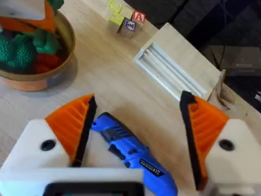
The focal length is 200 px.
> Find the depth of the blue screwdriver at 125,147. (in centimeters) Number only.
36.2
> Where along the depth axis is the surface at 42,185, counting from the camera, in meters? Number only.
0.097
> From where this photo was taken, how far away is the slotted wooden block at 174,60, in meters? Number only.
0.462
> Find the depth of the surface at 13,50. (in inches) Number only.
11.5
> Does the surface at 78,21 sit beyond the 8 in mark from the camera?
Yep.
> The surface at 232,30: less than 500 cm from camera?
Yep.
